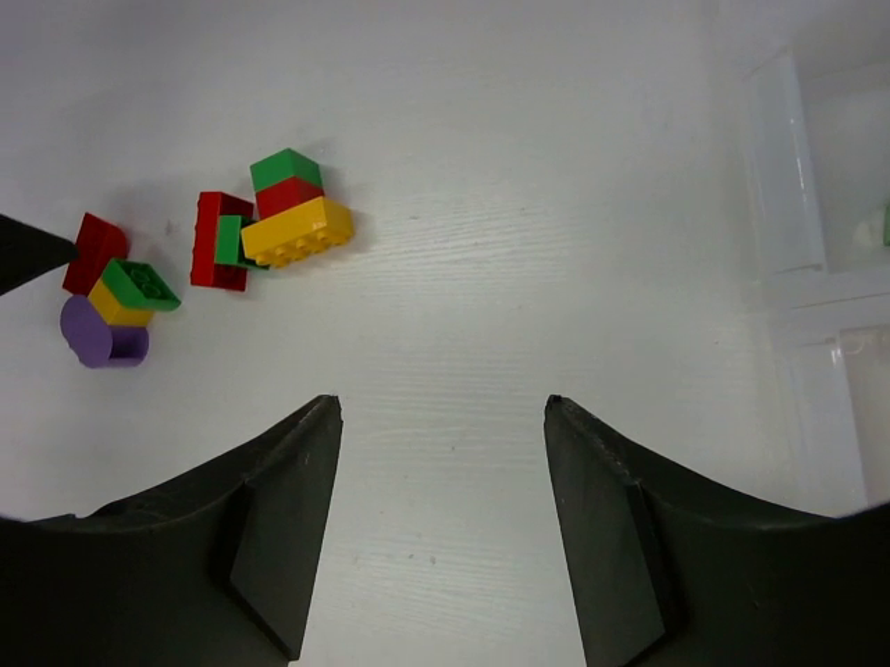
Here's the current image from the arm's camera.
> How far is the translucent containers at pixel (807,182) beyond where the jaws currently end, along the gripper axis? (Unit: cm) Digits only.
11.0
